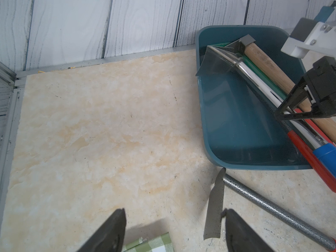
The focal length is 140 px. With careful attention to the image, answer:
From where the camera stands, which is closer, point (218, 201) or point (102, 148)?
point (218, 201)

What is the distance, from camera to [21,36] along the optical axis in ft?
1.221

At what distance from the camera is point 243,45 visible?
13.15 inches

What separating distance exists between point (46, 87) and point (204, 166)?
0.459 metres

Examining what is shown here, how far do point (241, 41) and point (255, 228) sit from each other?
1.248 ft

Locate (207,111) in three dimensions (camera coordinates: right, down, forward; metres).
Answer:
(0.100, -0.033, 0.360)

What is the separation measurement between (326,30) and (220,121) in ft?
0.687

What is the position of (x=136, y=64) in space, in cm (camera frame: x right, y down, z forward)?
(-9.3, -16.7, 42.5)

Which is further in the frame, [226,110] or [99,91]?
[99,91]

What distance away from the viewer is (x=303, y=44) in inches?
8.06

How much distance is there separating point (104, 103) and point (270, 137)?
423mm

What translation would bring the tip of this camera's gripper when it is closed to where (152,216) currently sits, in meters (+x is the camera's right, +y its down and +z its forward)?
(-0.034, 0.115, 0.183)

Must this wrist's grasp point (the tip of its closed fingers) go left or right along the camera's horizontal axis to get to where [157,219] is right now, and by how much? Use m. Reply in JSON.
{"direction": "left", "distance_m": 0.024}

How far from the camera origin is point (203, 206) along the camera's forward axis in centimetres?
28.2

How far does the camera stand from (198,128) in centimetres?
34.6

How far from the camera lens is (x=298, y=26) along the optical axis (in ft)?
0.688

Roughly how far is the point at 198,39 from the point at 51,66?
0.427 metres

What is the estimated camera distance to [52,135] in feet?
1.128

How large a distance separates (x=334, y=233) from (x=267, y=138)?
20.5cm

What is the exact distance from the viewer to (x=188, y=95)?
0.383 metres

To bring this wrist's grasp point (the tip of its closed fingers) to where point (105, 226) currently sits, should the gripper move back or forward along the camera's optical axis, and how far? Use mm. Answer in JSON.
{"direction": "back", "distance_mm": 19}

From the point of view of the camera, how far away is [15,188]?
0.299m

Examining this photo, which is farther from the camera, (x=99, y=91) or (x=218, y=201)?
(x=99, y=91)

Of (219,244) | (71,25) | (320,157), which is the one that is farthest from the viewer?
(71,25)

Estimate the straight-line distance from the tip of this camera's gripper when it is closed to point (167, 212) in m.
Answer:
0.215

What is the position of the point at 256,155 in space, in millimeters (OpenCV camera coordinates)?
(203, 64, 318)

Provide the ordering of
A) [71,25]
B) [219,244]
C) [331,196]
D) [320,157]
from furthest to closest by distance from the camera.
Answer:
[71,25], [331,196], [219,244], [320,157]
